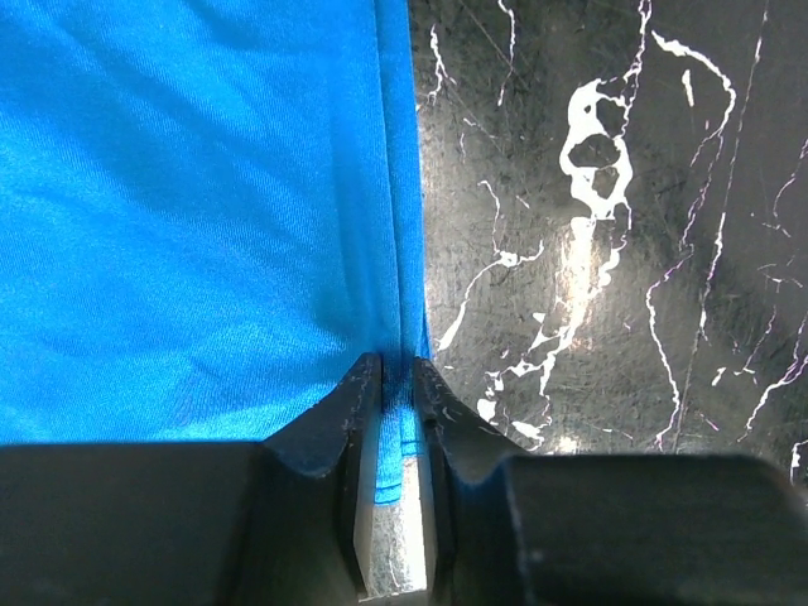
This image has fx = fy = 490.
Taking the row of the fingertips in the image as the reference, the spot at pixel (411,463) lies below it.
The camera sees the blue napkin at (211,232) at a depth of 6 inches.
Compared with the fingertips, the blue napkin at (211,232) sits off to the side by 2 inches to the left.
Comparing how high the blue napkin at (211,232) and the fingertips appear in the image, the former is higher.
